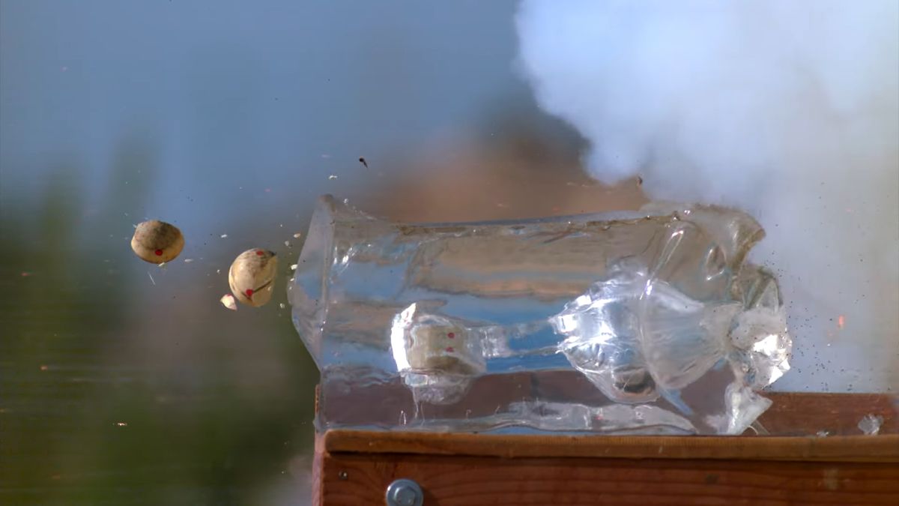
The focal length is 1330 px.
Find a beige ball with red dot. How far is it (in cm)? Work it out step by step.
Location: (252, 276)
Endpoints: (246, 304), (259, 249)
Apparent span = √((259 − 246)² + (304 − 249)²) = 57 px
Actual span ≈ 4.1 cm
Distance from the camera = focal length × actual span ÷ apparent span = 1330 × 4.1 ÷ 57 = 95.7 cm
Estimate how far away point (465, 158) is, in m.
1.019
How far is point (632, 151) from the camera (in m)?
1.016
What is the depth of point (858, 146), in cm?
103.0
